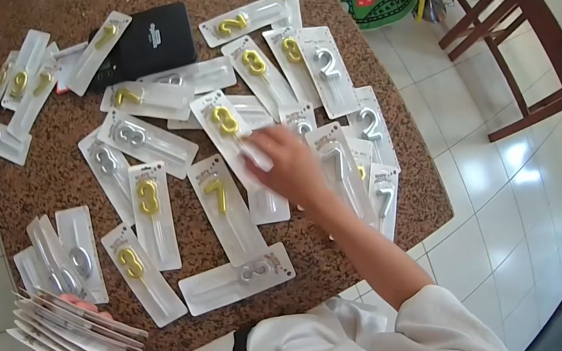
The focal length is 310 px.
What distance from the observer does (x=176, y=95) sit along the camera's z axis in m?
0.441

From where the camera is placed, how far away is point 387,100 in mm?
512

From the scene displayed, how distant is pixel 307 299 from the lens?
440 mm

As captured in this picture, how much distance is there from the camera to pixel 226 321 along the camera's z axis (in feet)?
1.369

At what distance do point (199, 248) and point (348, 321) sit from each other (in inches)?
10.14

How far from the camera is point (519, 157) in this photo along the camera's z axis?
1.550m

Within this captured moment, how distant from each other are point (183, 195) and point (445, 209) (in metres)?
0.449

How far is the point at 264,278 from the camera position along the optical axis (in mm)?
431

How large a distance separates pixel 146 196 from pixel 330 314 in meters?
0.326

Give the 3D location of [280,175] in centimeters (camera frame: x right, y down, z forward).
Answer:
(0.0, 0.0, 36.4)

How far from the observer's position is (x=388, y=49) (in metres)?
1.566

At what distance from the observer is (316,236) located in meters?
0.456

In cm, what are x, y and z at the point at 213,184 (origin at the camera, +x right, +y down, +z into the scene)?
(-9.9, 1.4, 44.2)

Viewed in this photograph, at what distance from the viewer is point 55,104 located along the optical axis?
0.423 m

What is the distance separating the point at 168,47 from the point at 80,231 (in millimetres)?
336

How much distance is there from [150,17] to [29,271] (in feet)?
1.623

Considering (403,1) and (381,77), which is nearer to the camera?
(381,77)

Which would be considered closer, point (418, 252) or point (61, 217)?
point (61, 217)

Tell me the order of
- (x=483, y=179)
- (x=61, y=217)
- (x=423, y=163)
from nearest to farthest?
(x=61, y=217)
(x=423, y=163)
(x=483, y=179)

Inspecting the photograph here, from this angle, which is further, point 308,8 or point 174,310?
point 308,8

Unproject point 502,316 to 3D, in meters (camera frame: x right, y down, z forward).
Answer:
(1.379, 0.895, 1.348)

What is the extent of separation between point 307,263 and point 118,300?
29.6 centimetres

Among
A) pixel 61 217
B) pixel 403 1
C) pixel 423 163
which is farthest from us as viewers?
pixel 403 1
